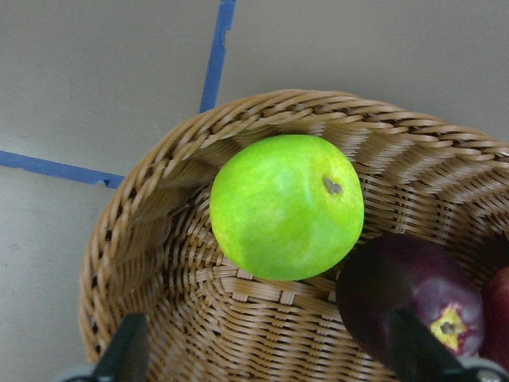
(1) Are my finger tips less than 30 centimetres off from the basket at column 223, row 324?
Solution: Yes
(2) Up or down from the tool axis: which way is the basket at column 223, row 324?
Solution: Down
